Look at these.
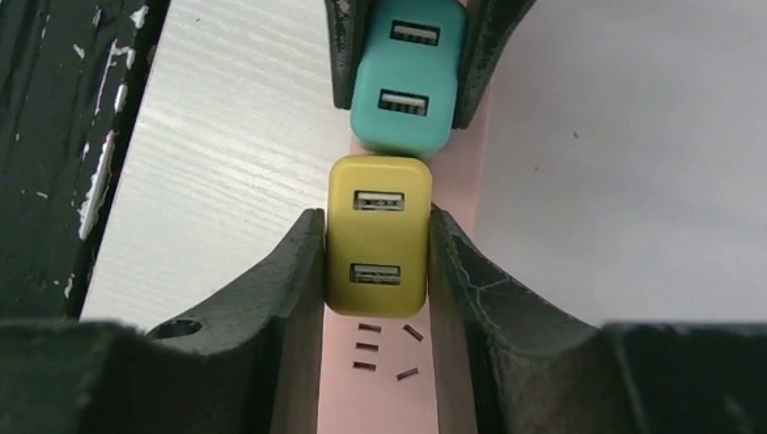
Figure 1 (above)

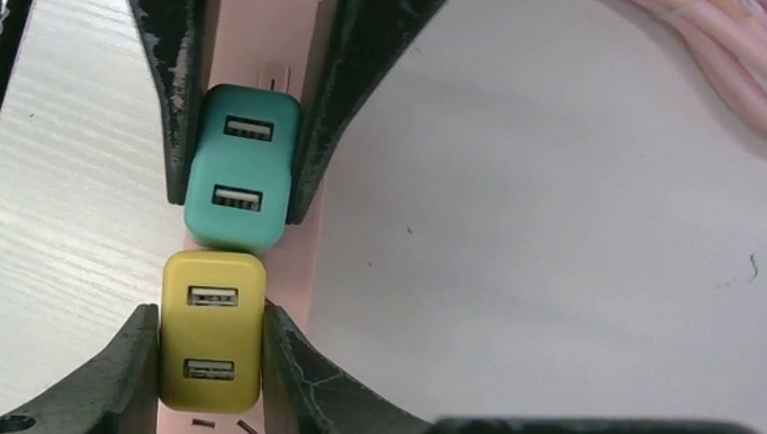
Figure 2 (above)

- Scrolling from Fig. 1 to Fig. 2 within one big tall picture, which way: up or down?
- up
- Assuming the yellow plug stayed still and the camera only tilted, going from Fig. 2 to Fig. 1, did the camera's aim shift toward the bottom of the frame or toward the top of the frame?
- toward the bottom of the frame
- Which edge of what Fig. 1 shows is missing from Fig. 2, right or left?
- left
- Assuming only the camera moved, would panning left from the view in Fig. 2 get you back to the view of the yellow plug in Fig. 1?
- yes
